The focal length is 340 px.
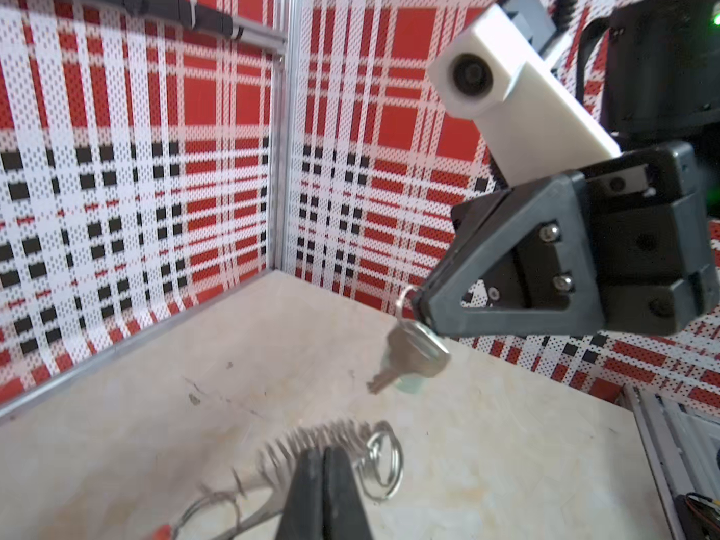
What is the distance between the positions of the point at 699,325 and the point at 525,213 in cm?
62.1

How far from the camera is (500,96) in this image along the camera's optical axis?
0.16 m

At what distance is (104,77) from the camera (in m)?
0.41

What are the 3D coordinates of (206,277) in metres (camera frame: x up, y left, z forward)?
(-0.015, 0.325, 0.695)

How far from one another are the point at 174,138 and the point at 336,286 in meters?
0.45

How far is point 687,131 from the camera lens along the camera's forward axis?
191 mm

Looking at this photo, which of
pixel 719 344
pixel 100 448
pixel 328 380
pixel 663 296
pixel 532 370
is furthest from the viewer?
pixel 532 370

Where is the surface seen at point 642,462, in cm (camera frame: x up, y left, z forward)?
(-24.1, -37.3, 50.3)

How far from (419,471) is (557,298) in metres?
0.34

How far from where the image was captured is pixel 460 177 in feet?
2.12

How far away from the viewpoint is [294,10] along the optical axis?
0.65 meters

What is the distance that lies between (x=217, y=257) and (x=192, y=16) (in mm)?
399

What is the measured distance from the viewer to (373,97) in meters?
0.66

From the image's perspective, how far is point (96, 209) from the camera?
0.46m

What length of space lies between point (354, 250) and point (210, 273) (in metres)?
0.32

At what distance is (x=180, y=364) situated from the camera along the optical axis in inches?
19.57

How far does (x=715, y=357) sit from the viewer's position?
58.5 centimetres

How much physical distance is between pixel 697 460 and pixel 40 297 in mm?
917

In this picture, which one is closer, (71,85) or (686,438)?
(71,85)

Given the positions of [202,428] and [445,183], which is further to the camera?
[445,183]

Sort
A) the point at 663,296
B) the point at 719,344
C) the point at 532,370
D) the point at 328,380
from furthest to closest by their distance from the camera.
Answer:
1. the point at 532,370
2. the point at 719,344
3. the point at 328,380
4. the point at 663,296

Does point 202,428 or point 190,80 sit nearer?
point 202,428

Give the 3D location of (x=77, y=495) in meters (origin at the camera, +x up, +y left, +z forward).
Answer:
(-0.216, 0.290, 0.319)
